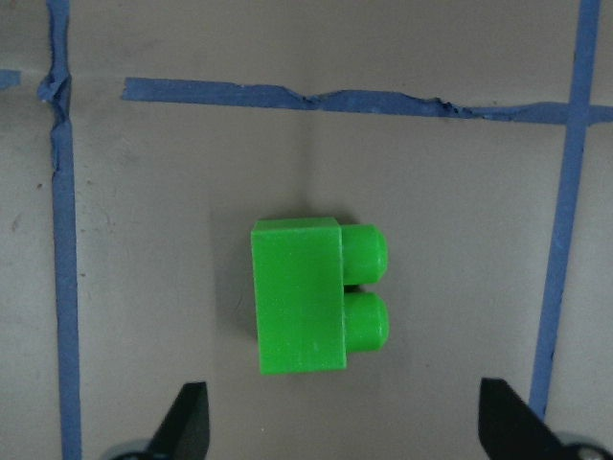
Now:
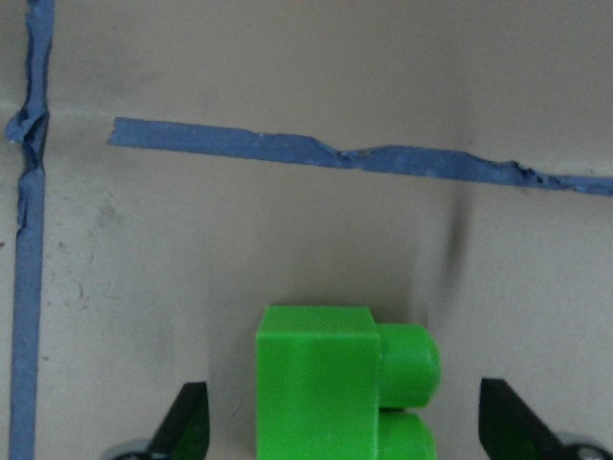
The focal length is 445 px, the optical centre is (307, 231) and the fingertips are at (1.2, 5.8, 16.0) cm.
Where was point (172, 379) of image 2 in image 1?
[186, 282]
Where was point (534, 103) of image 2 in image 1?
[451, 51]
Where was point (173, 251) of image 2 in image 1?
[180, 182]
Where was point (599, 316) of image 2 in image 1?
[504, 213]
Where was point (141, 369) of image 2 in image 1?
[160, 277]
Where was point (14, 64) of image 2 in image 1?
[39, 38]
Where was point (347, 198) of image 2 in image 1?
[312, 133]
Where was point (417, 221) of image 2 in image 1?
[366, 149]
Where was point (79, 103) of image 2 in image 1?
[95, 67]
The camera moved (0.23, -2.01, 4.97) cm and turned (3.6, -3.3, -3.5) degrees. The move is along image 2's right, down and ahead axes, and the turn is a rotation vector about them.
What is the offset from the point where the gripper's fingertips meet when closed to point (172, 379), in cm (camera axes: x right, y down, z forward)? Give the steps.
Same point in image 1: (186, 282)
Lens distortion: small
Corrected for the turn = (186, 282) rotated by (-3.6, 3.3, 3.5) degrees = (208, 303)
Parallax in y = 303 − 379 = -76 px
Pixels from centre = 303 − 231 = 72 px
Depth = (focal length × move down − pixels from centre × move ahead) / parallax = (445 × (-2.01) − 72 × 4.97) / (-76) = (-894.45 − 357.84) / (-76) = -1252.29 / (-76) = 16.5 cm
Right of the camera = (x − centre x) × depth / focal length = (172 − 307) × 16.5 / 445 = -5.0 cm
Down from the camera = (y − centre y) × depth / focal length = (379 − 231) × 16.5 / 445 = 5.5 cm
Offset = (right, down, depth) − fingertips = (-5.0, 5.5, 16.5) − (1.2, 5.8, 16.0) = (-6.2, -0.3, 0.5) cm
Would the fingertips close on that exact spot? no
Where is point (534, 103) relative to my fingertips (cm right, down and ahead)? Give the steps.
Same point in image 1: (451, 51)
Lens distortion: small
Corrected for the turn = (451, 51) rotated by (-3.6, 3.3, 3.5) degrees = (486, 89)
Parallax in x = 486 − 534 = -48 px
Pixels from centre = 486 − 307 = 179 px
Depth = (focal length × move right − pixels from centre × move ahead) / parallax = (445 × 0.23 − 179 × 4.97) / (-48) = (102.35 − 889.63) / (-48) = -787.28 / (-48) = 16.4 cm
Right of the camera = (x − centre x) × depth / focal length = (534 − 307) × 16.4 / 445 = 8.4 cm
Down from the camera = (y − centre y) × depth / focal length = (103 − 231) × 16.4 / 445 = -4.7 cm
Offset = (right, down, depth) − fingertips = (8.4, -4.7, 16.4) − (1.2, 5.8, 16.0) = (7.2, -10.5, 0.4) cm
Would the fingertips close on that exact spot? no
